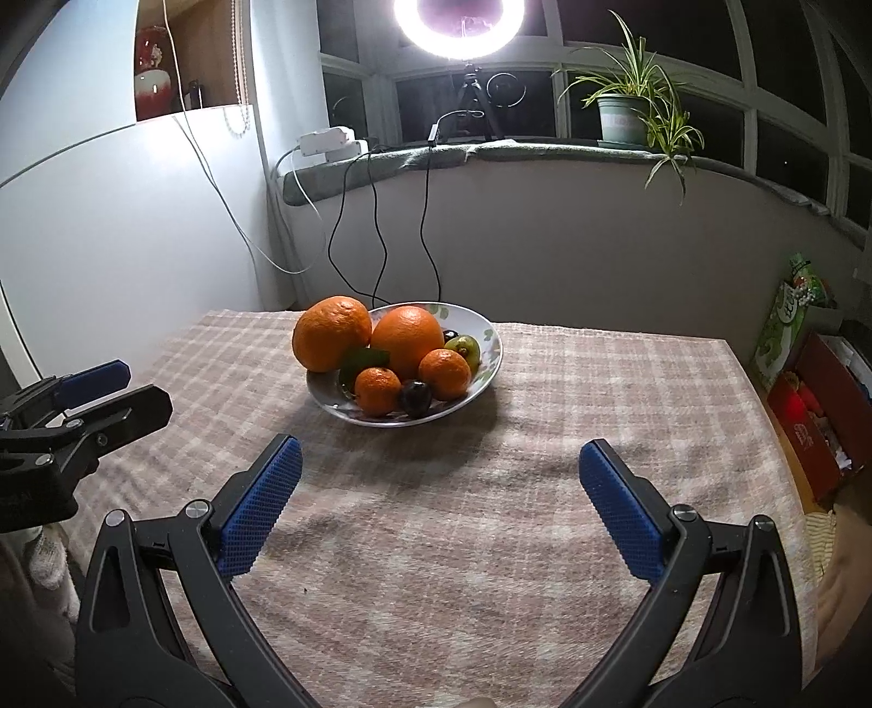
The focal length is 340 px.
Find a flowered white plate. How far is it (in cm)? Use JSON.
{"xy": [455, 318], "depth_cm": 34.9}
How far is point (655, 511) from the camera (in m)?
0.063
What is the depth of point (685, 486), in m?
0.179
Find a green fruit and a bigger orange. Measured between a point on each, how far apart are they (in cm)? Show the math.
Green fruit: pixel (464, 345), depth ≈ 27.7 cm
Bigger orange: pixel (337, 325), depth ≈ 25.6 cm
Gap in the image plane ≈ 10.2 cm
Depth gap = 27.7 - 25.6 = 2.1 cm
Straight-line distance = √(gap in the image plane² + depth gap²) = √(10.2² + 2.1²) = 10.4 cm
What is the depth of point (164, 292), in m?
0.434
